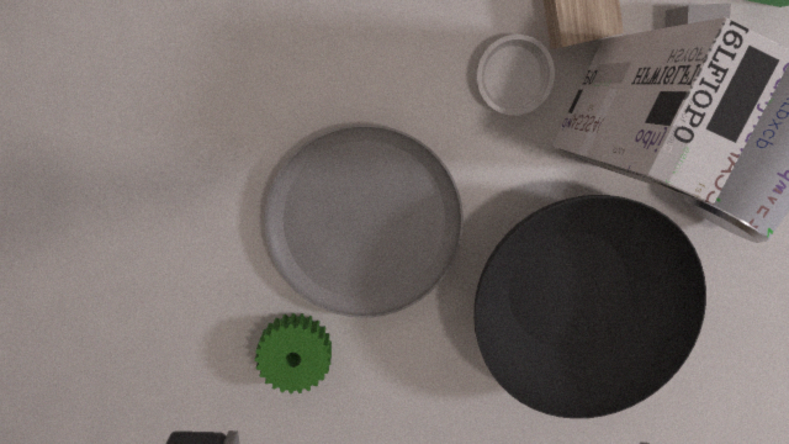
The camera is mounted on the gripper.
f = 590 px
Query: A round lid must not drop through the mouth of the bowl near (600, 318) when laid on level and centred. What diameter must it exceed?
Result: about 16.8 cm
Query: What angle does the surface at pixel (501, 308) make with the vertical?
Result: about 56 deg
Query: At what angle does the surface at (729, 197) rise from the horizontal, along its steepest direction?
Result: about 41 deg
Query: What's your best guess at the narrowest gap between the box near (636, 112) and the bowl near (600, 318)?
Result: about 1.4 cm
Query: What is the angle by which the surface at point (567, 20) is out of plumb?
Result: about 90 deg
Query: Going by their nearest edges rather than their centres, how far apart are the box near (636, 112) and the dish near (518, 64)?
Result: about 2.3 cm
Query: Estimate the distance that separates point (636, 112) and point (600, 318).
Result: about 20.1 cm
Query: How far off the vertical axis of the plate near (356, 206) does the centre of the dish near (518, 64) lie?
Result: about 15.2 cm
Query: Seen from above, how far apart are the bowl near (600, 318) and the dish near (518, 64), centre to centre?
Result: about 17.4 cm
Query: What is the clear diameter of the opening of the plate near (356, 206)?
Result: about 14.4 cm
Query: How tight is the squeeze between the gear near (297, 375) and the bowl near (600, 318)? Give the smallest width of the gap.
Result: about 11.0 cm
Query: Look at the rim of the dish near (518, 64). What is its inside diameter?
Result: about 4.9 cm
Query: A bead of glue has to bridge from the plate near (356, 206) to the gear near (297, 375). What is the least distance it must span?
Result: about 1.3 cm
